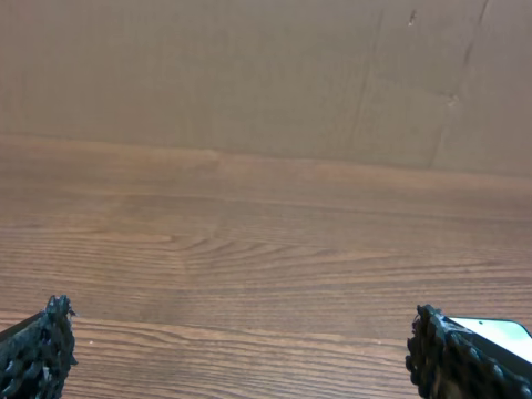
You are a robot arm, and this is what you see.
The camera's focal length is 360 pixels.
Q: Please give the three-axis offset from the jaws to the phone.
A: right by 22.0 cm, down by 16.3 cm, forward by 15.4 cm
